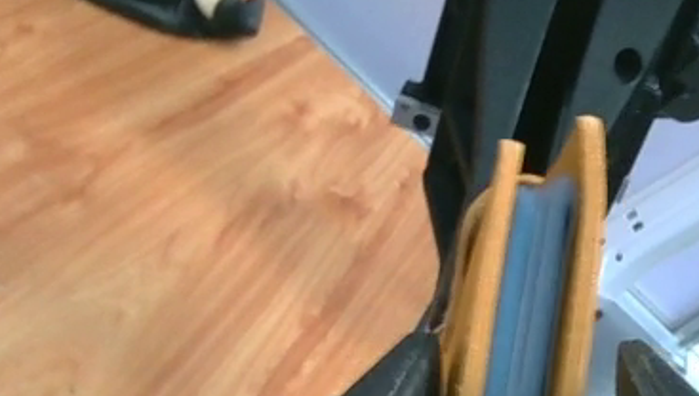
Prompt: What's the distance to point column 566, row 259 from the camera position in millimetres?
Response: 133

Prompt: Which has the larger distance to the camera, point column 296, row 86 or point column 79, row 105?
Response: point column 296, row 86

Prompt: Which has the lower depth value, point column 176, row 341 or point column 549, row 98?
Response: point column 549, row 98

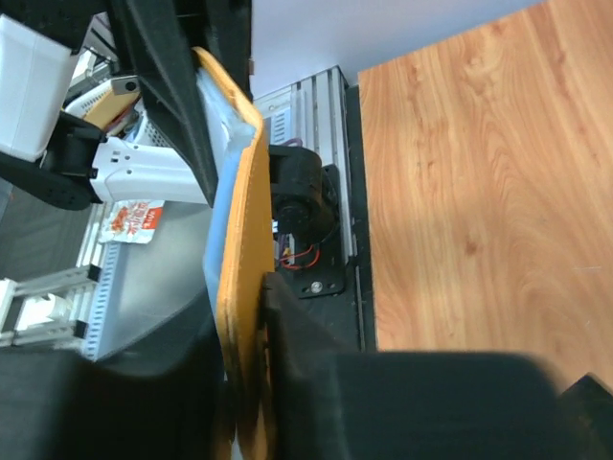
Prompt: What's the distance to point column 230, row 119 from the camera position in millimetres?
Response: 140

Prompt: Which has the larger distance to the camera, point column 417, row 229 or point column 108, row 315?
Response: point column 108, row 315

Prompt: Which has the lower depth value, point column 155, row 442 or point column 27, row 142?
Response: point column 155, row 442

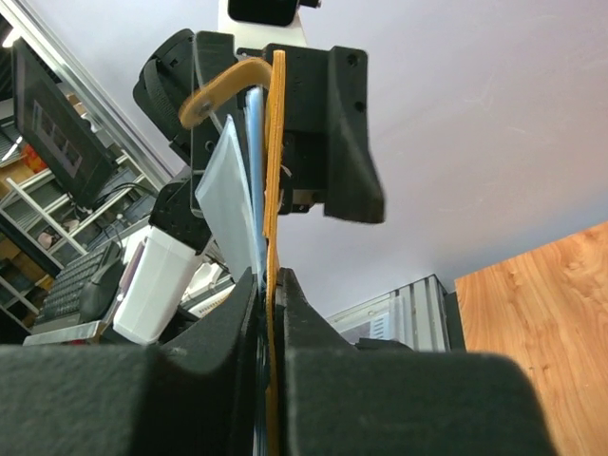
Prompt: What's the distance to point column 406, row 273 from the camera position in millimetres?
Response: 752

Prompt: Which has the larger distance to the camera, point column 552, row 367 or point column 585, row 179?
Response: point column 585, row 179

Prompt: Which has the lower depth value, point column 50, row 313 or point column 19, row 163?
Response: point column 50, row 313

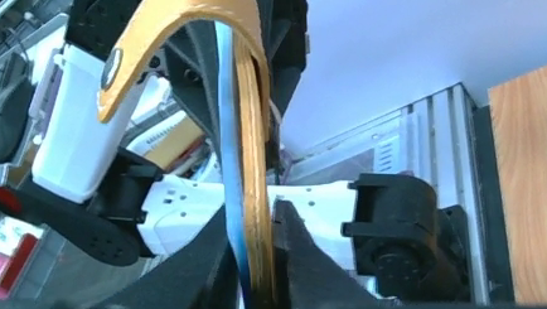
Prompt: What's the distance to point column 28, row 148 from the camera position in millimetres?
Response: 546

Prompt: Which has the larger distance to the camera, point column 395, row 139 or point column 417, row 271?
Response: point column 395, row 139

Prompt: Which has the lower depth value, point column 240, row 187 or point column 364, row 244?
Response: point column 240, row 187

